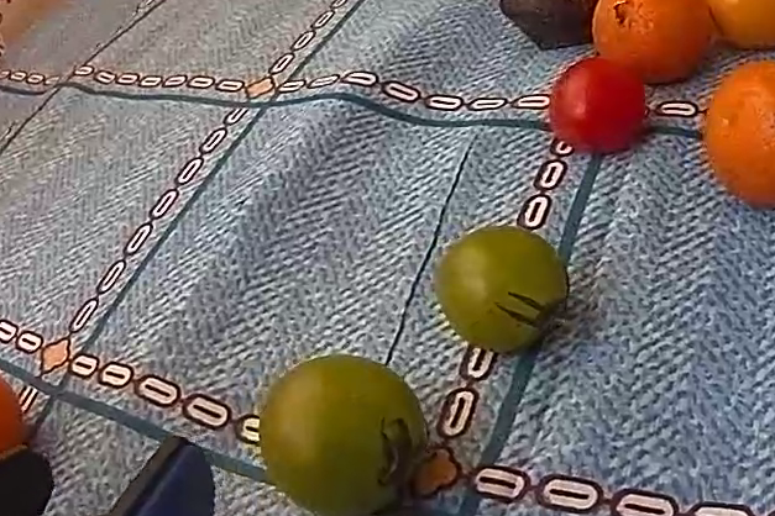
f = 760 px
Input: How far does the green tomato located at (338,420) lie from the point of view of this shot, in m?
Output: 0.140
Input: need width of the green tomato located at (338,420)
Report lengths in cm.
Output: 3.3
